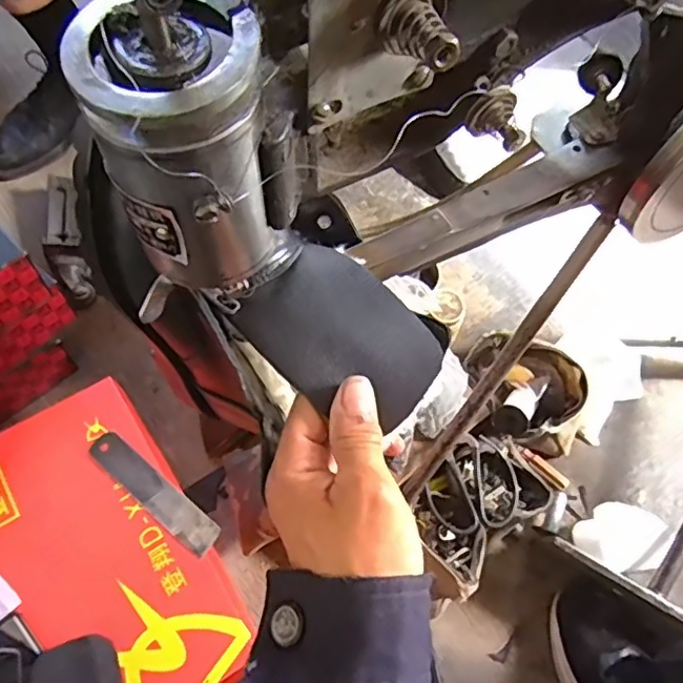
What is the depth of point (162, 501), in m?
0.60
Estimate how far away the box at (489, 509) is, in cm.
71.6
